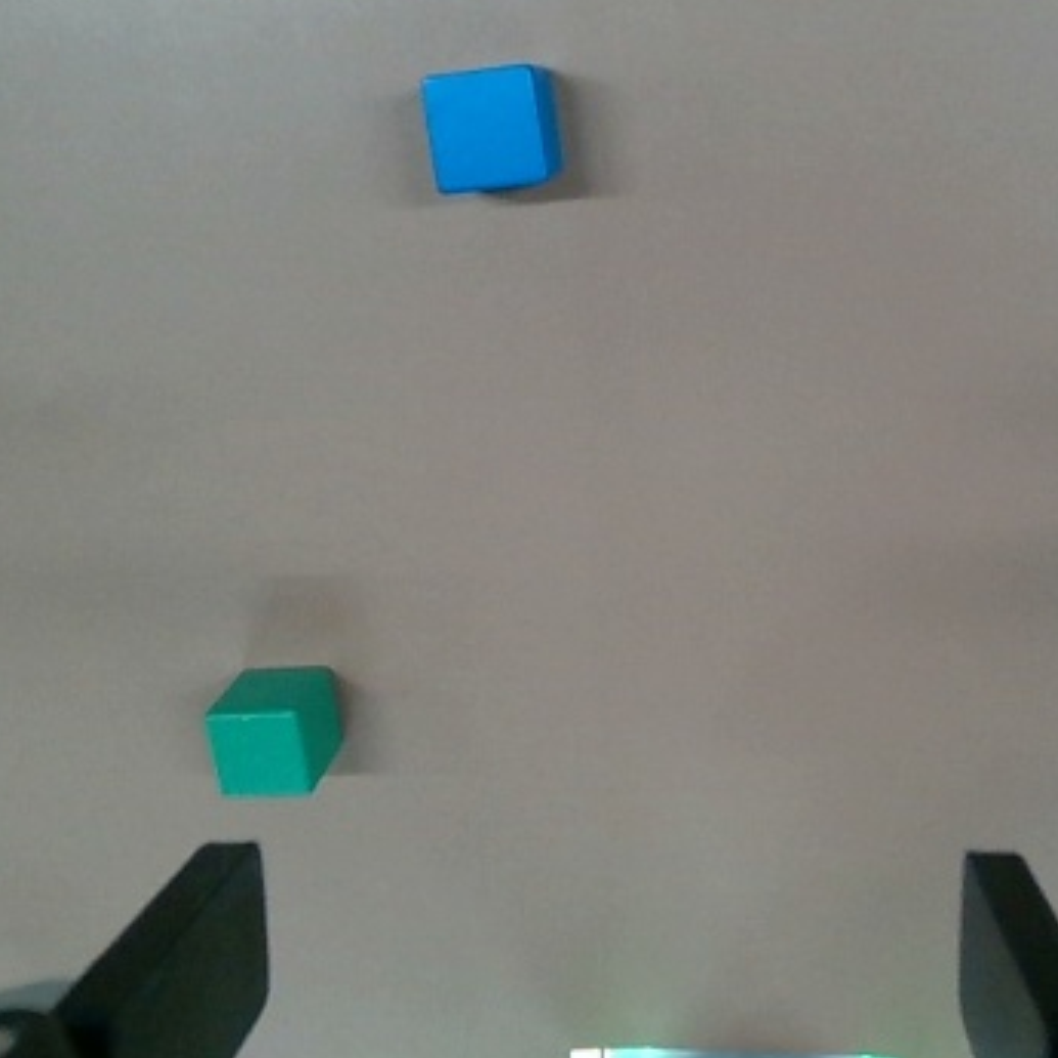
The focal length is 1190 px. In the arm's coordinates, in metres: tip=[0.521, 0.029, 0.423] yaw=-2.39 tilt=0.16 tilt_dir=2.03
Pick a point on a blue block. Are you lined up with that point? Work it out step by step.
Blue block: pixel (495, 121)
Going straight down, the gripper lands at: (712, 341)
Offset right in the image ≈ -0.090 m
Offset up in the image ≈ 0.103 m
Image right, in the arm's axes = (cos(yaw), sin(yaw)) = (cos(-2.39), sin(-2.39)) = (-0.731, -0.683)
Image up, in the arm's axes = (-sin(yaw), cos(yaw)) = (0.683, -0.731)
Move = offset right × image right + offset up × image up = -0.090 × (-0.731, -0.683) + 0.103 × (0.683, -0.731) = (0.136, -0.014) m
Goal = tip + move = (0.521, 0.029) + (0.136, -0.014) = (0.657, 0.015) m
Length of the move = √(0.136² + (-0.014)²) = 0.137 m
Lined up (within 0.02 m)? 0.137 ≥ 0.02, so no
